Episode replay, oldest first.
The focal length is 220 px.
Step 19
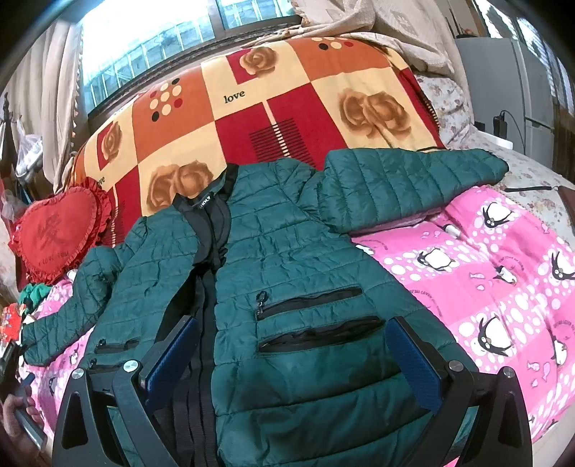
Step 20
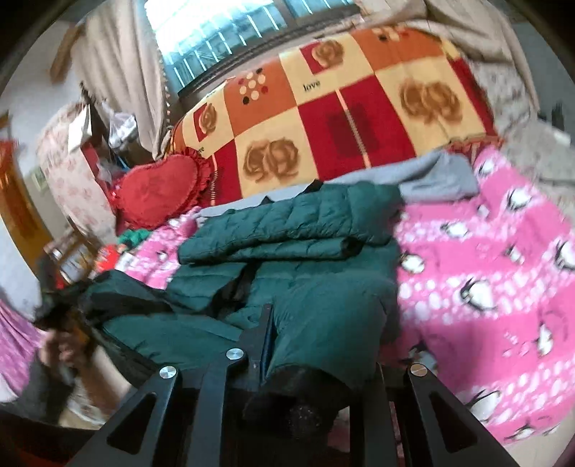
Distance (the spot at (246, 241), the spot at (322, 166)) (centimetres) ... 36.2
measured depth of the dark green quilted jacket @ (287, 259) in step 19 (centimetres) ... 30.0
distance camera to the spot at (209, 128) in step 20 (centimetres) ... 71.9
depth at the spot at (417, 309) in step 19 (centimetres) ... 17.5
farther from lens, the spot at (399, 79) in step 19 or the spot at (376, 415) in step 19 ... spot at (399, 79) in step 19
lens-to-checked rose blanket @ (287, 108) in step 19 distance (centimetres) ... 44.0
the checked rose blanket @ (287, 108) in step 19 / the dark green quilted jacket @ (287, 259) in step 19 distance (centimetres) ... 37.8
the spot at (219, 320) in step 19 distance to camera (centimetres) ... 21.7
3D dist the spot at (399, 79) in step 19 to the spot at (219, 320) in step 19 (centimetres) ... 66.9
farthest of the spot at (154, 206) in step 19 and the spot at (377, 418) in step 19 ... spot at (154, 206) in step 19
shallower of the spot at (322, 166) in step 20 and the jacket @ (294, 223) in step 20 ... jacket @ (294, 223) in step 20
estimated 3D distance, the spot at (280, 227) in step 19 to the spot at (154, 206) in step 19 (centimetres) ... 35.7
